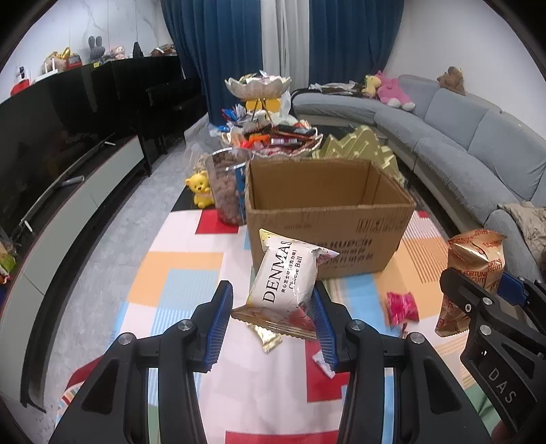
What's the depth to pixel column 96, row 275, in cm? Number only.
83

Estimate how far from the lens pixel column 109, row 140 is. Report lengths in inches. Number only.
47

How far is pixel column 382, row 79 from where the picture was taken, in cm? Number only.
175

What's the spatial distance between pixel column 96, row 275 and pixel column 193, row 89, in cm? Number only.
216

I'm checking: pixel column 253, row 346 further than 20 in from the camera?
no

